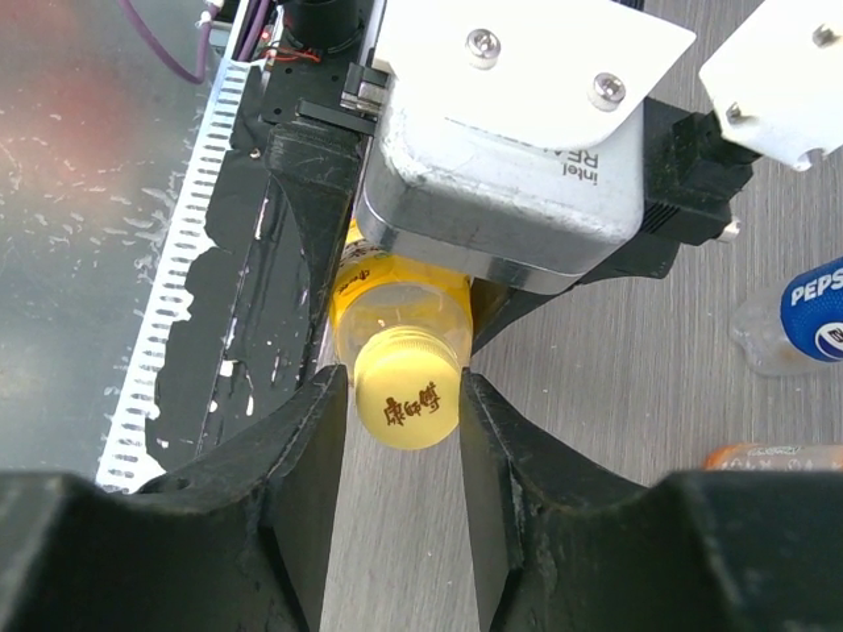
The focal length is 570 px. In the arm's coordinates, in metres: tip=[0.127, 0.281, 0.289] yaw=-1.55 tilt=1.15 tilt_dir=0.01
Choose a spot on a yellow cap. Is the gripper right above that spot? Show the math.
Yellow cap: pixel (406, 365)
Spot straight below the gripper: (399, 382)
Gap right in the picture ~ 0.002 m
Gap up in the picture ~ 0.005 m
Picture right, in the arm's axes = (cos(yaw), sin(yaw)) = (cos(-1.55), sin(-1.55)) = (0.021, -1.000)
Picture up, in the arm's axes = (-sin(yaw), cos(yaw)) = (1.000, 0.021)
Move = gap right * picture right + gap up * picture up = 0.002 * (0.021, -1.000) + 0.005 * (1.000, 0.021) = (0.005, -0.002) m
Target = tip + move = (0.127, 0.281) + (0.005, -0.002) = (0.132, 0.279) m
Length of the move = sqrt(0.005**2 + (-0.002)**2) = 0.005 m
Lined up (within 0.02 m)? 0.005 < 0.02, so yes
